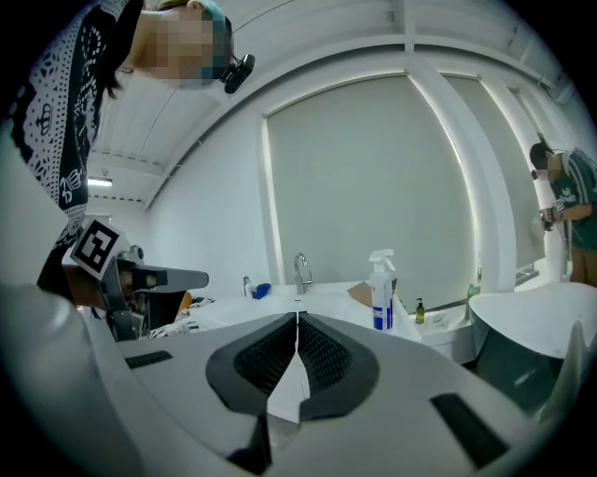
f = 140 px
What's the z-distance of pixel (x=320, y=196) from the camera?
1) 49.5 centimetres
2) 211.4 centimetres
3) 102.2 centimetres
3
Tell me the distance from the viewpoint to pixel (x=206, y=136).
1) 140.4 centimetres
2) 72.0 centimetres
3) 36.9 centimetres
1
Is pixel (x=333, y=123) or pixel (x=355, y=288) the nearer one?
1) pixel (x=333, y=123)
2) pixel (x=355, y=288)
2
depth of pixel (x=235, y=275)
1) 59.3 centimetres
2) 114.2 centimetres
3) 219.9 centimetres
2
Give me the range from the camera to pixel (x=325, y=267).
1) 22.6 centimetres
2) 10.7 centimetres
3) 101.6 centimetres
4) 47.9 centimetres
3
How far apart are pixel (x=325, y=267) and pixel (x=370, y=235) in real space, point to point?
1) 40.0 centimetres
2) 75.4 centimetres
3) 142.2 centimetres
1
